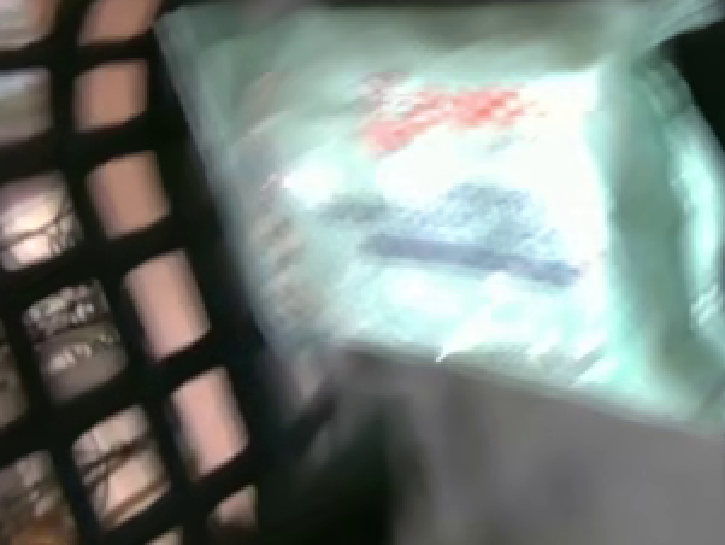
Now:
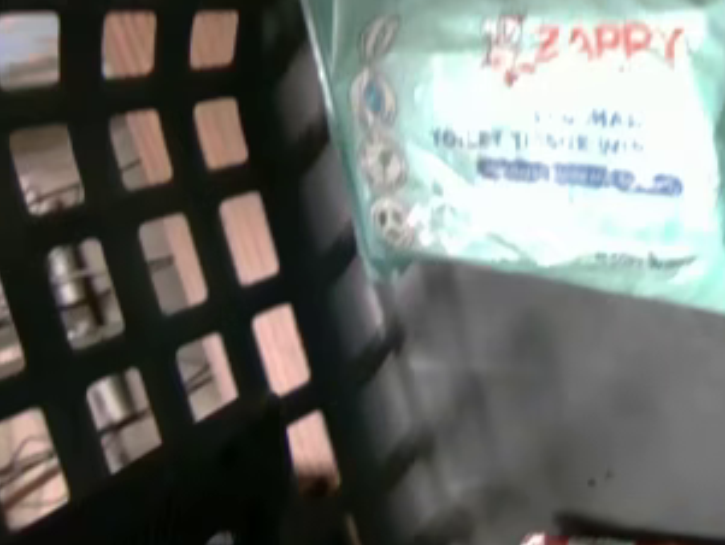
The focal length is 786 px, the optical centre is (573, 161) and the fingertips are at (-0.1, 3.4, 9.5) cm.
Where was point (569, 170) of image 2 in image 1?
[458, 251]
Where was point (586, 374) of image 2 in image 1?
[520, 459]
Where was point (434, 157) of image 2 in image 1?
[323, 232]
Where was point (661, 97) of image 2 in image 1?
[543, 174]
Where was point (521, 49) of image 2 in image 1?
[397, 116]
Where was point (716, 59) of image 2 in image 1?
[599, 130]
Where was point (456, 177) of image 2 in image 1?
[347, 253]
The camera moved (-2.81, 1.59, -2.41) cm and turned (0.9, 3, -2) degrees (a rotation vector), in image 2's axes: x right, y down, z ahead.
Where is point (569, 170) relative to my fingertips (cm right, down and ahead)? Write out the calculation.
Match in image 1: (458, 251)
Lens distortion: small
Without the rotation = (458, 251) rotated by (-0.9, -3, 2) degrees = (412, 260)
Disparity in x = 412 - 569 = -157 px
Pixels from centre = 412 - 573 = -161 px
Depth = (focal length · move right - pixels from centre · move ahead) / disparity = (786 · (-2.81) - (-161) · (-2.41)) / (-157) = (-2208.66 - 388.01) / (-157) = -2596.67 / (-157) = 16.5 cm
Right of the camera = (x - centre x) · depth / focal length = (569 - 573) · 16.5 / 786 = -0.1 cm
Down from the camera = (y - centre y) · depth / focal length = (170 - 161) · 16.5 / 786 = 0.2 cm
Offset = (right, down, depth) - fingertips = (-0.1, 0.2, 16.5) - (-0.1, 3.4, 9.5) = (0.0, -3.2, 7.0) cm
Between the fingers? no
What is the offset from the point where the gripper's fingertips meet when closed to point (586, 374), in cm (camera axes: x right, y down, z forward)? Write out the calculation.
Match in image 1: (520, 459)
Lens distortion: small
Without the rotation = (520, 459) rotated by (-0.9, -3, 2) degrees = (467, 472)
Disparity in x = 467 - 586 = -119 px
Pixels from centre = 467 - 573 = -106 px
Depth = (focal length · move right - pixels from centre · move ahead) / disparity = (786 · (-2.81) - (-106) · (-2.41)) / (-119) = (-2208.66 - 255.46) / (-119) = -2464.12 / (-119) = 20.7 cm
Right of the camera = (x - centre x) · depth / focal length = (586 - 573) · 20.7 / 786 = 0.3 cm
Down from the camera = (y - centre y) · depth / focal length = (374 - 161) · 20.7 / 786 = 5.6 cm
Offset = (right, down, depth) - fingertips = (0.3, 5.6, 20.7) - (-0.1, 3.4, 9.5) = (0.4, 2.2, 11.2) cm
Between the fingers? no
